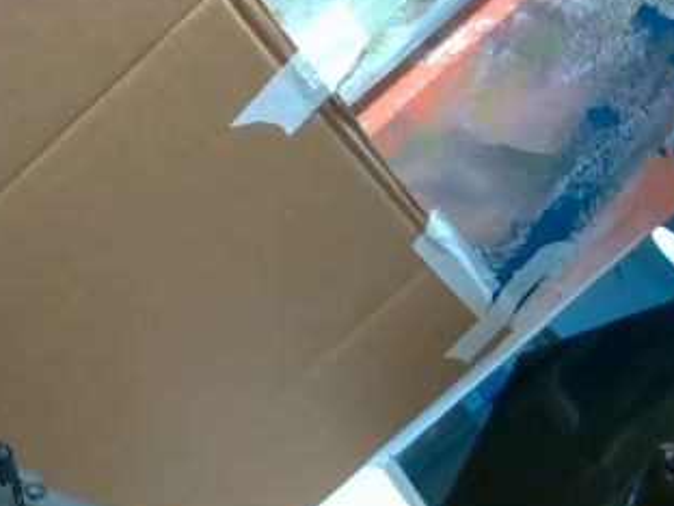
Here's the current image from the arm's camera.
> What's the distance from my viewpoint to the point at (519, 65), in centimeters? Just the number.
63.3
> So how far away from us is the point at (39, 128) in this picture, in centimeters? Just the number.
45.3
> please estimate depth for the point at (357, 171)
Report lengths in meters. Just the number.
0.608
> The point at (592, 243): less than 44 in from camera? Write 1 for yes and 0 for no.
1
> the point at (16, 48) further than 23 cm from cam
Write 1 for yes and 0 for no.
1
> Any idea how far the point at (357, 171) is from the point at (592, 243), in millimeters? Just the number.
387
